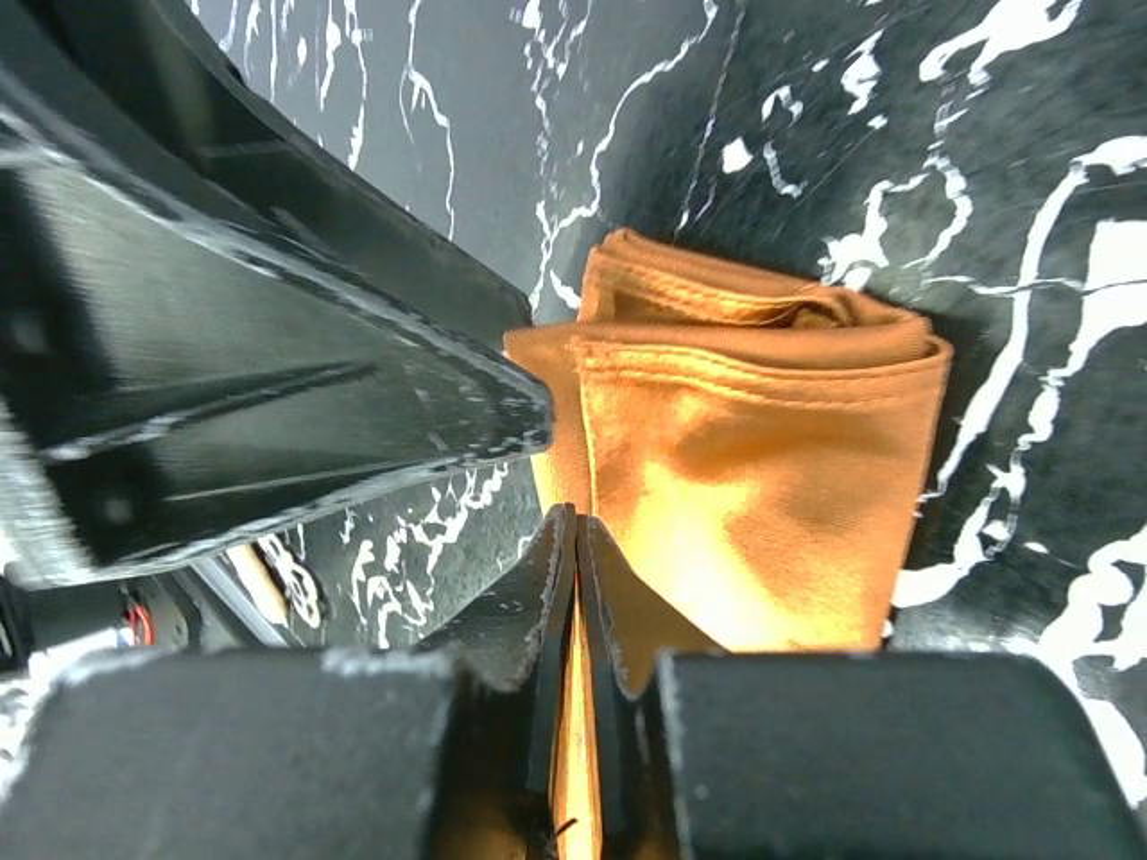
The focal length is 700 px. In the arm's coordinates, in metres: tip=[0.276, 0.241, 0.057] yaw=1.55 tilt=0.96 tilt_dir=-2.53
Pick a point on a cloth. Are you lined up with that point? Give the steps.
Cloth: pixel (746, 411)
Where the gripper would land, going straight down: (638, 507)
Error right in the image ≈ 0.026 m
Error up in the image ≈ 0.025 m
Image right, in the arm's axes = (cos(yaw), sin(yaw)) = (cos(1.55), sin(1.55)) = (0.021, 1.000)
Image up, in the arm's axes = (-sin(yaw), cos(yaw)) = (-1.000, 0.021)
Move = error right × image right + error up × image up = 0.026 × (0.021, 1.000) + 0.025 × (-1.000, 0.021) = (-0.024, 0.027) m
Goal = tip + move = (0.276, 0.241) + (-0.024, 0.027) = (0.252, 0.268) m
Distance to move = √((-0.024)² + 0.027²) = 0.036 m
Lined up (within 0.02 m)? 0.036 ≥ 0.02, so no
